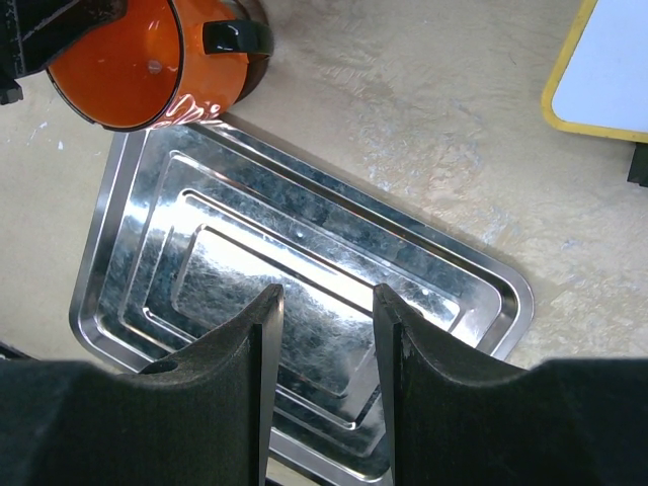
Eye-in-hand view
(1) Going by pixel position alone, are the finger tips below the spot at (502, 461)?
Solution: no
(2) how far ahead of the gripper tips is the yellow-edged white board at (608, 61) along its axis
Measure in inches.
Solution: ~4.8 in
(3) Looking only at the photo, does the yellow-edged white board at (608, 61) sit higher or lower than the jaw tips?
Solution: higher
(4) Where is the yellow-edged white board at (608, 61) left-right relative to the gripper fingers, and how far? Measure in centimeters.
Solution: 14.5 cm right
